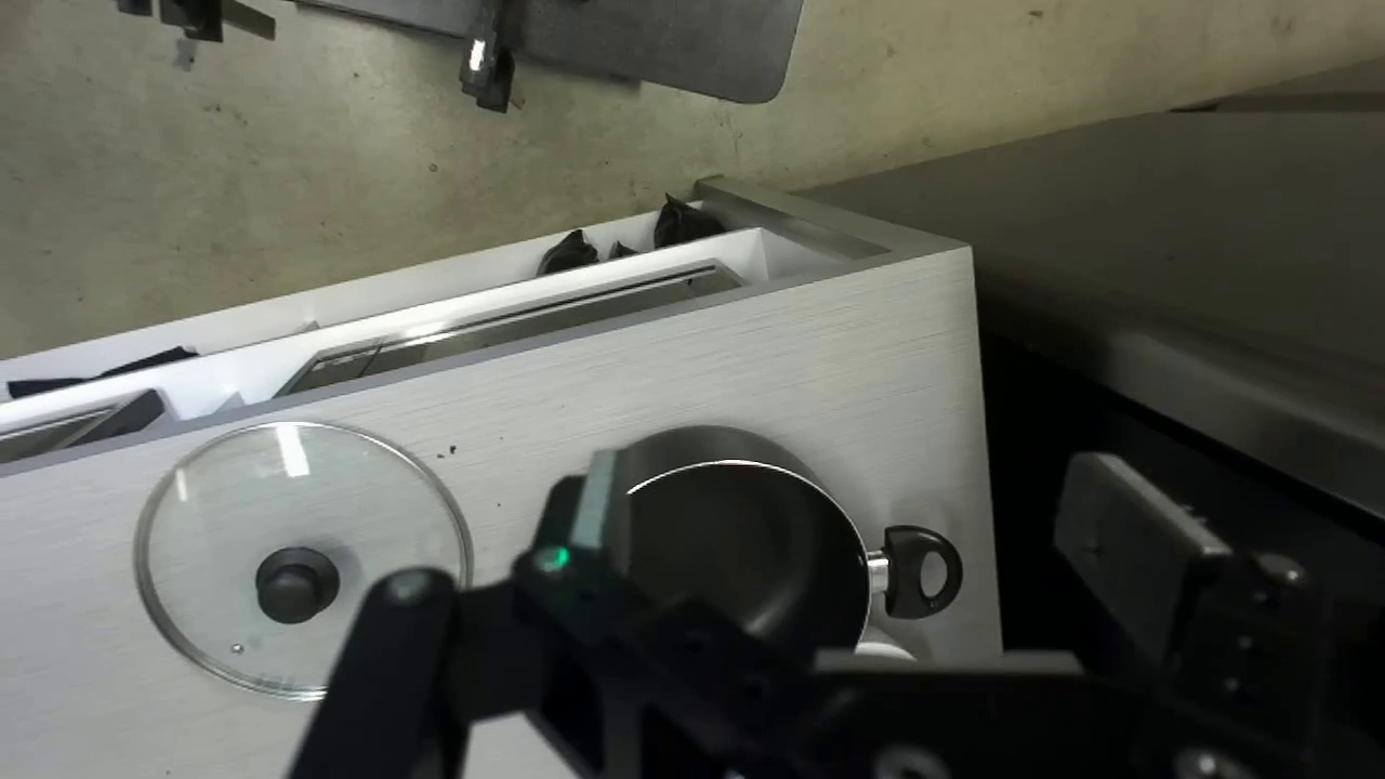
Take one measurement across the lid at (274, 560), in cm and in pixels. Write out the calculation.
Actual span ≈ 24.8 cm
Edge pixels: (170, 641), (407, 458)
Span in pixels = √((407 − 170)² + (641 − 458)²) = 299 px
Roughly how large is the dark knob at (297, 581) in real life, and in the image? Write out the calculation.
Actual span ≈ 5.5 cm
Edge pixels: (297, 548), (297, 622)
Span in pixels = 622 − 548 = 74 px
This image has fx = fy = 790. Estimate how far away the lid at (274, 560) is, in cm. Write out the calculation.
Depth = focal length × actual span / span in pixels = 790 × 24.8 / 299 = 65.5 cm
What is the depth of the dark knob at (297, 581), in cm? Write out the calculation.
Depth = focal length × actual span / span in pixels = 790 × 5.5 / 74 = 58.7 cm
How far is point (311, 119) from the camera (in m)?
1.387
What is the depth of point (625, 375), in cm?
64.0
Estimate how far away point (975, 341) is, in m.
0.675
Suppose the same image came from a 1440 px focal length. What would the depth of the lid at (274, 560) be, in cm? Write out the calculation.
Depth = focal length × actual span / span in pixels = 1440 × 24.8 / 299 = 119.4 cm
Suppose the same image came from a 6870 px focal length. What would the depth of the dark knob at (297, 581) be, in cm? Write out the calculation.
Depth = focal length × actual span / span in pixels = 6870 × 5.5 / 74 = 510.6 cm
